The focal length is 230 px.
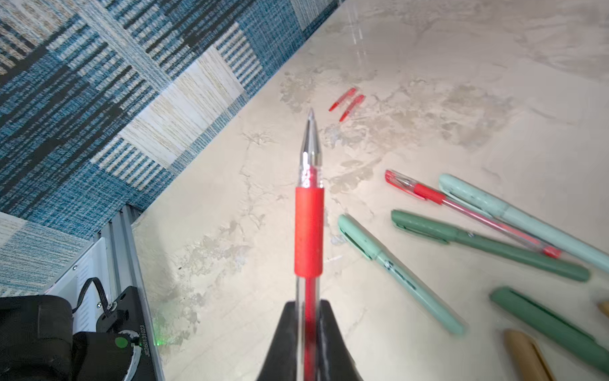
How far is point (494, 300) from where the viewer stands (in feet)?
0.554

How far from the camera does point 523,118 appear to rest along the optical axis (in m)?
0.231

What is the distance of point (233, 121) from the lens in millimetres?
481

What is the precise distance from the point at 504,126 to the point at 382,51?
0.755 feet

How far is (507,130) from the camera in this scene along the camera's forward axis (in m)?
0.232

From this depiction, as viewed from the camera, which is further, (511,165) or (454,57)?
(454,57)

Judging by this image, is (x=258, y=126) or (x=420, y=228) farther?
(x=258, y=126)

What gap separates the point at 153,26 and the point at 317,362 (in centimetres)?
54.1

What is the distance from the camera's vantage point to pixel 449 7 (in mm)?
362

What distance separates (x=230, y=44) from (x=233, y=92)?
3.71 inches

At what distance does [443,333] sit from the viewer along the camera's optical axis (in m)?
0.179

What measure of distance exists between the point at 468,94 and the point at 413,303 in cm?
23.9

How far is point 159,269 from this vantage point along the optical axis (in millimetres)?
358

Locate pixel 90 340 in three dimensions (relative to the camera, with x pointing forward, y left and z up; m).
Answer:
(0.254, 0.237, -0.156)

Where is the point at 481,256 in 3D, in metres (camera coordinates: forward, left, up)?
(0.192, -0.151, -0.052)

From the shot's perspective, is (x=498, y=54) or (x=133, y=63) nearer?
(x=498, y=54)

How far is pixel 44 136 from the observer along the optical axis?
0.386m

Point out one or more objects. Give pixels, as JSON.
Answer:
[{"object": "red rubber grip", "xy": [310, 231]}]
